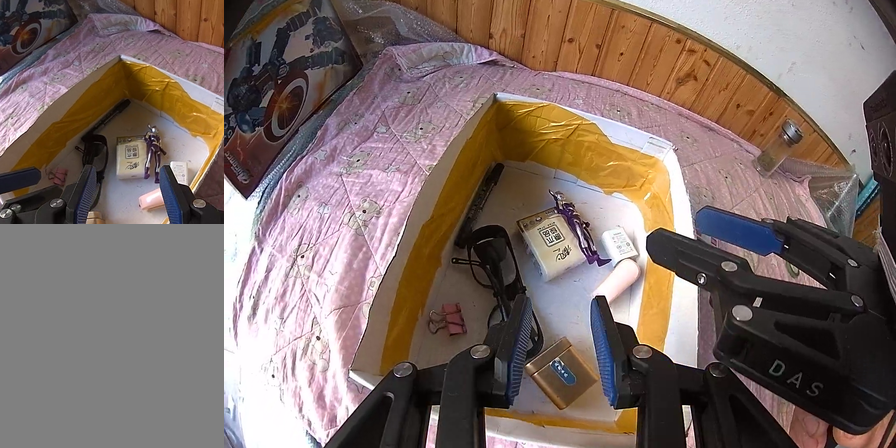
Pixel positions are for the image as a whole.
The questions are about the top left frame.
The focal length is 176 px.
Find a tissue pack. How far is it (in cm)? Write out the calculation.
Pixel: (129, 162)
Opposite edges: (116, 157), (146, 157)
Size in pixels = 146 - 116 = 30 px
True size ≈ 5.0 cm
Distance from the camera = focal length × true size / size in pixels = 176 × 5.0 / 30 = 29.3 cm
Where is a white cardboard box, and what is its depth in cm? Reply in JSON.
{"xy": [223, 104], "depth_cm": 22.5}
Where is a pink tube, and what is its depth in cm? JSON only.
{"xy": [152, 201], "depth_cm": 23.6}
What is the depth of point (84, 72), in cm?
49.8
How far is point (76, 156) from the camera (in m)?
0.330
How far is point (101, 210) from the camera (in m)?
0.264
